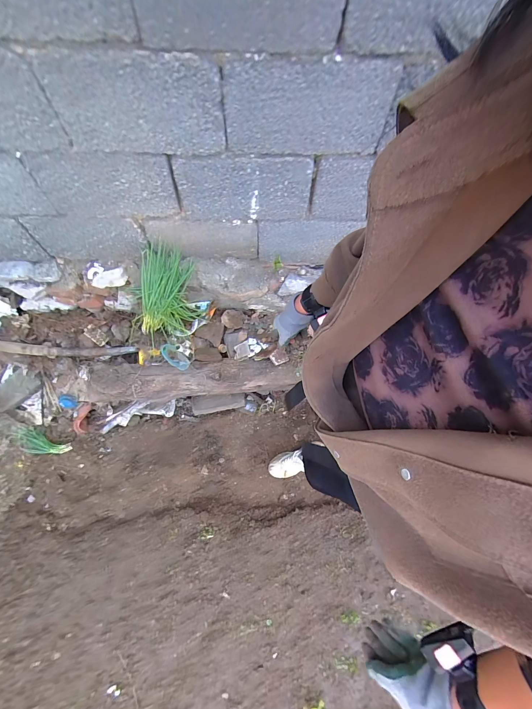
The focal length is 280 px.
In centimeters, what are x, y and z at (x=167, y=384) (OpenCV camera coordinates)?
(-38.2, 11.7, 107.4)

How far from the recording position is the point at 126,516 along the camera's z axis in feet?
3.964

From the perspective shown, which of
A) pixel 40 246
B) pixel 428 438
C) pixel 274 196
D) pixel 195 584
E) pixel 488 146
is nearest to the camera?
pixel 488 146

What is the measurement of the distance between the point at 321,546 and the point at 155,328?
1.135 metres

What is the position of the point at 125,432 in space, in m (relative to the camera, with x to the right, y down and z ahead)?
(-0.671, 0.371, 1.315)

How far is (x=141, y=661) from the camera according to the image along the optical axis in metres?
1.029

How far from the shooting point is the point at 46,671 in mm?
1021

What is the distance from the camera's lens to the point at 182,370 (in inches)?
43.39

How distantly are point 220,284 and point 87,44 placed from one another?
2.128 ft

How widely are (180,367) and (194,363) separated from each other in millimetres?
56

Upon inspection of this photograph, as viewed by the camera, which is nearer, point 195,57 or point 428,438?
point 428,438

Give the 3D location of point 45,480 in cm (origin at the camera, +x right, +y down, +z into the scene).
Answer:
(-100.3, 57.1, 125.4)

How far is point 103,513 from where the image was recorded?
1.206 meters

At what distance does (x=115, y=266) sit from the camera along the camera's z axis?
3.516 feet

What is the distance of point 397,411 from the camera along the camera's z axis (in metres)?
0.238

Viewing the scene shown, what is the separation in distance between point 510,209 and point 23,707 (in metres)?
1.871

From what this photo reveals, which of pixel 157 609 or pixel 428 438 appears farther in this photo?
pixel 157 609

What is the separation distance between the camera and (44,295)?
3.722 feet

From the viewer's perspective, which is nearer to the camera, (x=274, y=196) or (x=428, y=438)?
(x=428, y=438)

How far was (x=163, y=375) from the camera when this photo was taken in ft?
3.511

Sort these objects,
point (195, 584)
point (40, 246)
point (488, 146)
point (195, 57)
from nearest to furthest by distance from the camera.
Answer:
1. point (488, 146)
2. point (195, 57)
3. point (40, 246)
4. point (195, 584)

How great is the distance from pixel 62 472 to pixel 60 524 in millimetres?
208

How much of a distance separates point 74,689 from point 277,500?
965 millimetres
